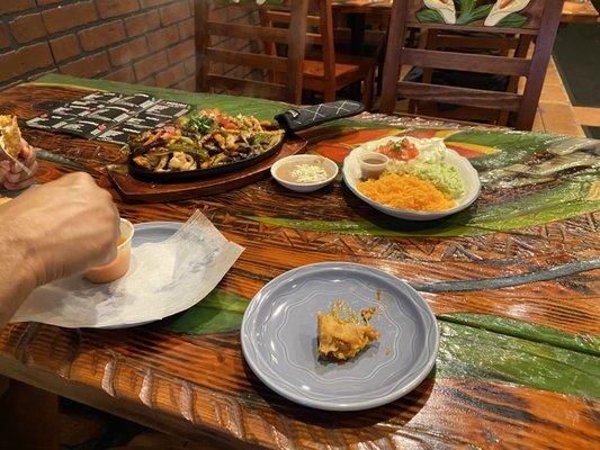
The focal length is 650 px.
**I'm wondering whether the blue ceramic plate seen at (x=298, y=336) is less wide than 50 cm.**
yes

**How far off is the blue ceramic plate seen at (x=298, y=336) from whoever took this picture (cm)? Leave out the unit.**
73.0

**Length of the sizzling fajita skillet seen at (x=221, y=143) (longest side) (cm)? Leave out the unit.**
38.2

